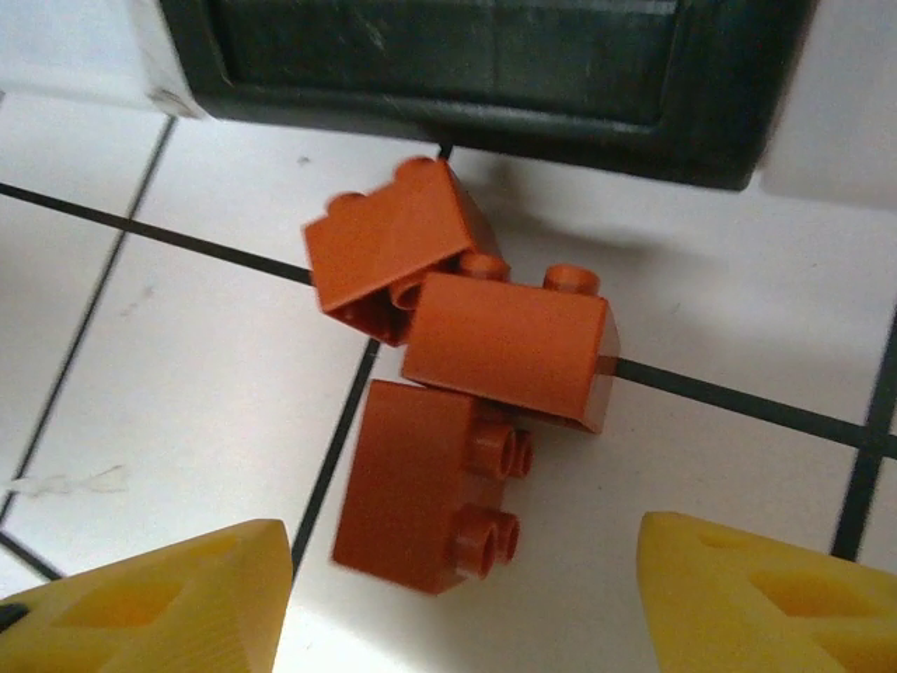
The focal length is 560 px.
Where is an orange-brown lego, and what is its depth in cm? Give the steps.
Position in the image: (374, 246)
Edges: (324, 311), (458, 184)
Size in the image = √((458 − 324)² + (311 − 184)²) = 185 px
True size ≈ 3.4 cm
Depth = focal length × true size / size in the image = 560 × 3.4 / 185 = 10.3 cm
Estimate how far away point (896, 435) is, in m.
0.09
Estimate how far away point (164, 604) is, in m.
0.07
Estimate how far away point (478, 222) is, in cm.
11.1
